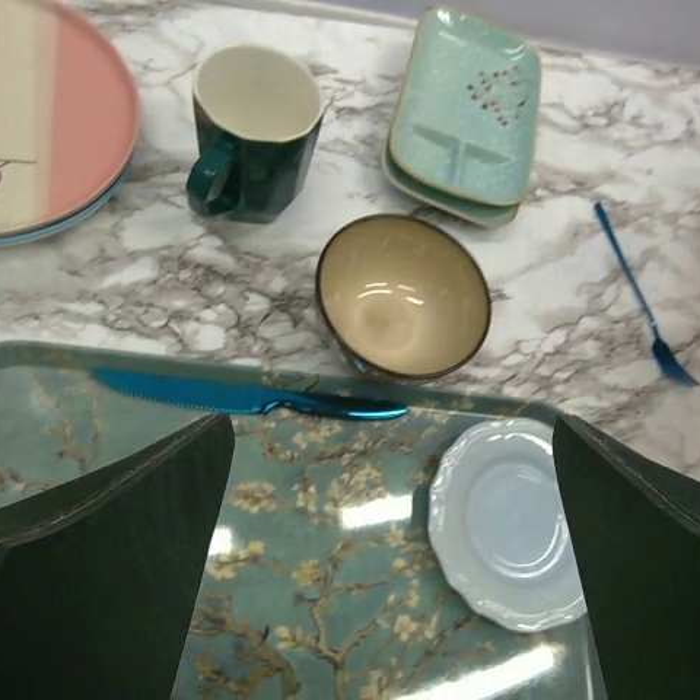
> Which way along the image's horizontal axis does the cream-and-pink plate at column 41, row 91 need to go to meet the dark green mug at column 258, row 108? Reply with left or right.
Right.
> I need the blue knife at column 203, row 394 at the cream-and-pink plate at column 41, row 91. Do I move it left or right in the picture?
Left.
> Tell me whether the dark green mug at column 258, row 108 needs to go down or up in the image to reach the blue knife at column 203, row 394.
Down.
